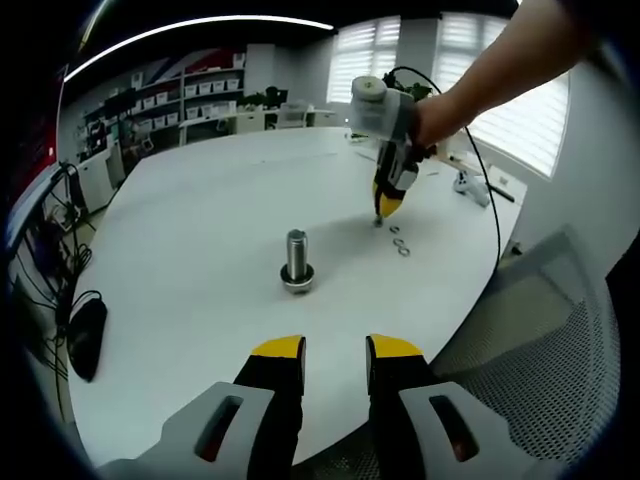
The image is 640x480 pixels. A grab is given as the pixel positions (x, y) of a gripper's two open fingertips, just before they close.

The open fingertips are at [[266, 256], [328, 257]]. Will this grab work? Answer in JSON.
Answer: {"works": true}

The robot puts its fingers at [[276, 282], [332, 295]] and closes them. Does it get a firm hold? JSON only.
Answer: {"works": false, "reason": "misses"}

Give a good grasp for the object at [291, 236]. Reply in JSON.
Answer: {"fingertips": [[276, 261], [317, 261]]}

